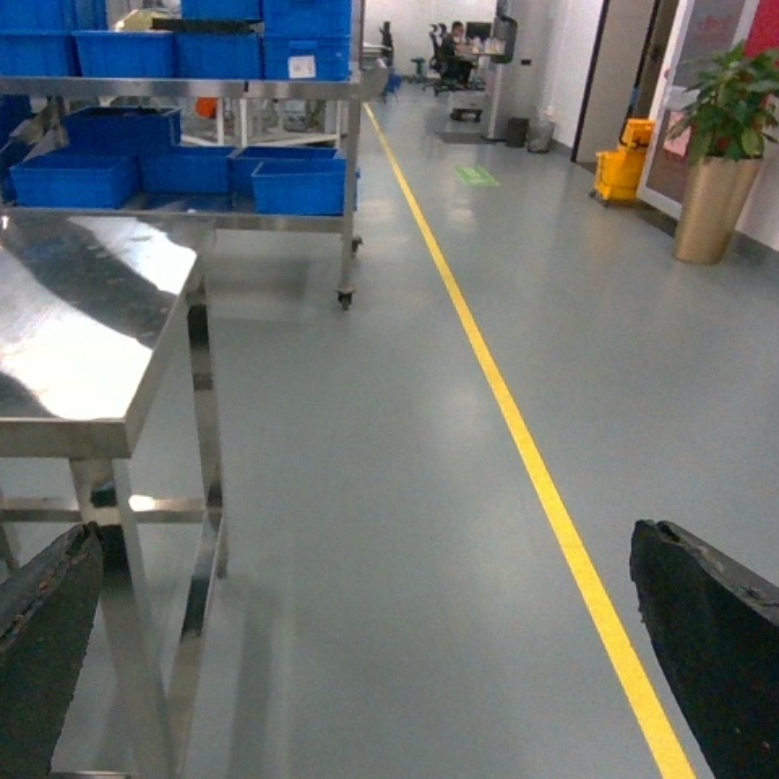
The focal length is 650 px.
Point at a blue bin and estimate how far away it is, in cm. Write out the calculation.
Position in the image: (109, 55)
Endpoints: (78, 54), (174, 54)
Size in the image = 174 - 78 = 96 px
Physical size ~ 35.6 cm
Distance = focal length * physical size / size in the image = 650 * 35.6 / 96 = 241.0 cm
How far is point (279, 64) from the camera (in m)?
2.51
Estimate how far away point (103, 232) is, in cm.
99.7
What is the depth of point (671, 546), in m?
0.09
